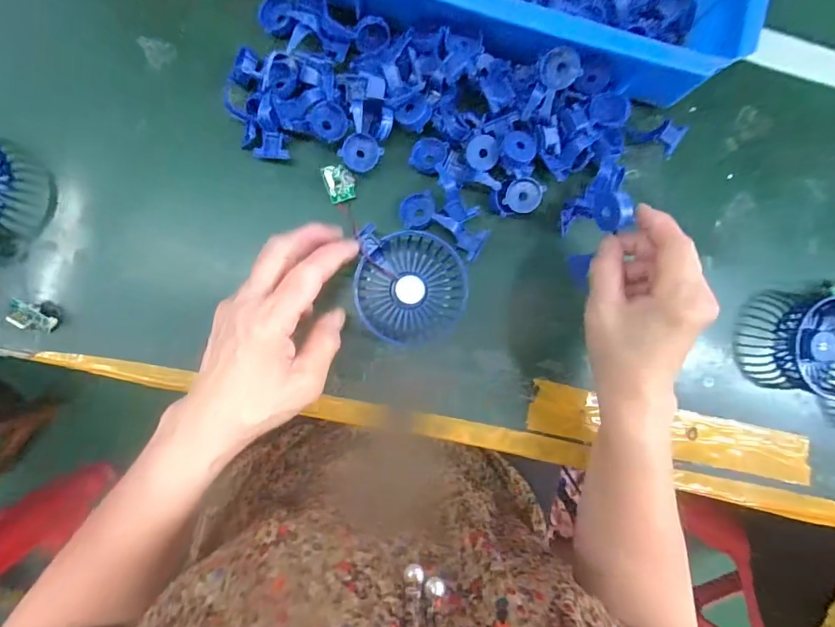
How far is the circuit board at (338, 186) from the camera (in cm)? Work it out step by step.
Edges: (338, 164), (338, 204)
Real size ≈ 3.3 cm
Apparent size = 204 - 164 = 40 px
Focal length ≈ 430 px
Depth = focal length · real size / apparent size = 430 · 3.3 / 40 = 35.5 cm
